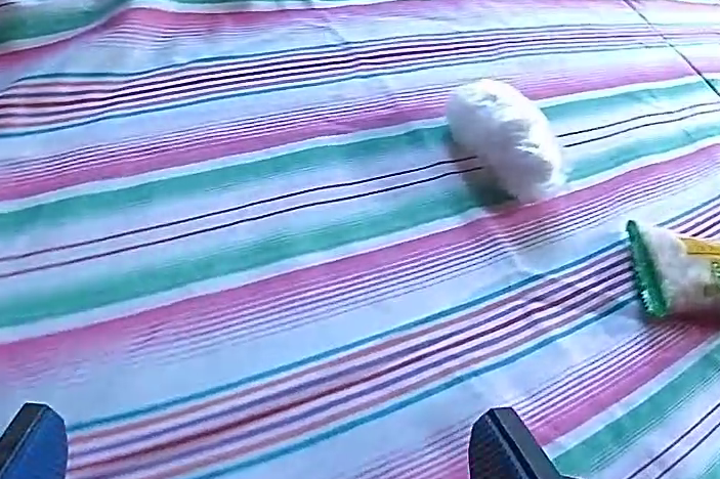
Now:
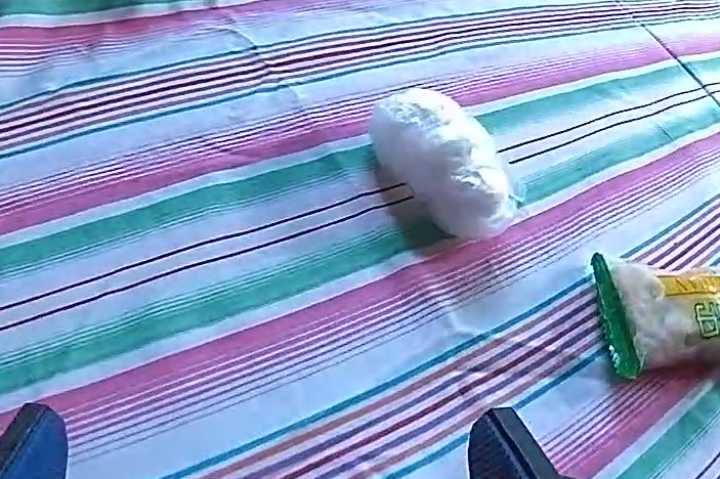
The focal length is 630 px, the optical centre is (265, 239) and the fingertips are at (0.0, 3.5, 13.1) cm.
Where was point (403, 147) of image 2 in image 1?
[475, 124]
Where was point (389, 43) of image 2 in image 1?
[458, 47]
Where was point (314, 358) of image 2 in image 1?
[408, 281]
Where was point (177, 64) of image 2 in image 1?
[287, 51]
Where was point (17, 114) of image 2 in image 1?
[153, 79]
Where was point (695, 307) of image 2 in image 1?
[712, 264]
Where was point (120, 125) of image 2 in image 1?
[241, 95]
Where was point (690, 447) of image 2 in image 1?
[710, 381]
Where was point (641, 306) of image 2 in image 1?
[667, 260]
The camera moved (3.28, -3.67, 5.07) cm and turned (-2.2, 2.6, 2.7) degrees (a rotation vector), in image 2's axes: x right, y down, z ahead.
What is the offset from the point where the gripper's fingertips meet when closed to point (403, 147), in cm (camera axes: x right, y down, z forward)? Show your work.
Same point in image 1: (475, 124)
Lens distortion: too large to triangulate
Depth by eye ≈ 25.4 cm
Right of the camera ≈ 5.7 cm
Down from the camera ≈ -3.8 cm
From the fingertips = (right, down, depth) - fingertips = (5.7, -3.8, 25.4) - (0.0, 3.5, 13.1) = (5.7, -7.3, 12.3) cm
Is that point where the fingertips would close? no
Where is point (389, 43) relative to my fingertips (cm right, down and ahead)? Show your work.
Same point in image 1: (458, 47)
Lens distortion: too large to triangulate
Depth by eye ≈ 33.2 cm
Right of the camera ≈ 6.9 cm
Down from the camera ≈ -10.8 cm
From the fingertips = (right, down, depth) - fingertips = (6.9, -10.8, 33.2) - (0.0, 3.5, 13.1) = (6.9, -14.3, 20.1) cm
Is that point where the fingertips would close? no
